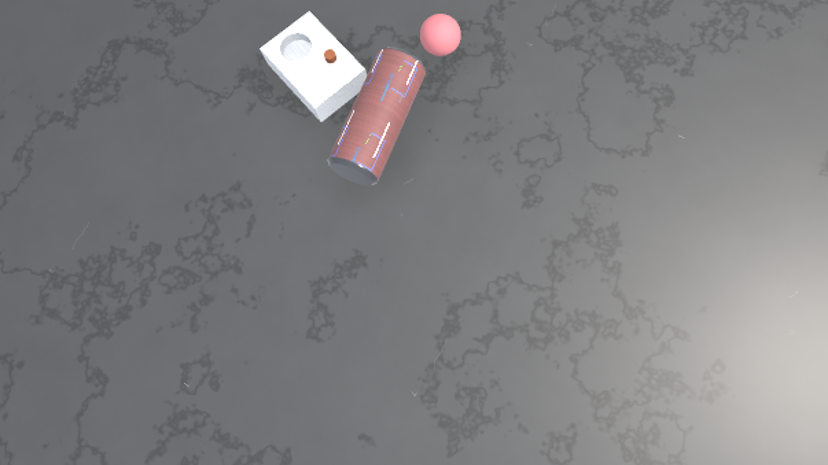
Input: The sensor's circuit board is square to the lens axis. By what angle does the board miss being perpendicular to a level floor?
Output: 73°
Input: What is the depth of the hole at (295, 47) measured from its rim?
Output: 13 mm
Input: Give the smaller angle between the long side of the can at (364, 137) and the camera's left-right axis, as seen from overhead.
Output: 68°
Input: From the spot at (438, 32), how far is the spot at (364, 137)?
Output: 140 mm
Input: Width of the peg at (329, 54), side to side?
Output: 12 mm
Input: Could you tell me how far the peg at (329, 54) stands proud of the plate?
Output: 8 mm
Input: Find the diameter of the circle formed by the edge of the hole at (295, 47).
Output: 33 mm
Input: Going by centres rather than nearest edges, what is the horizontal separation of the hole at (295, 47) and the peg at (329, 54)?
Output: 40 mm
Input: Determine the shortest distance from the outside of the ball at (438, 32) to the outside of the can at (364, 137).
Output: 22 mm
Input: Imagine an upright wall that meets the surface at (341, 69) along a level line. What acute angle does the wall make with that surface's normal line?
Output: 1°
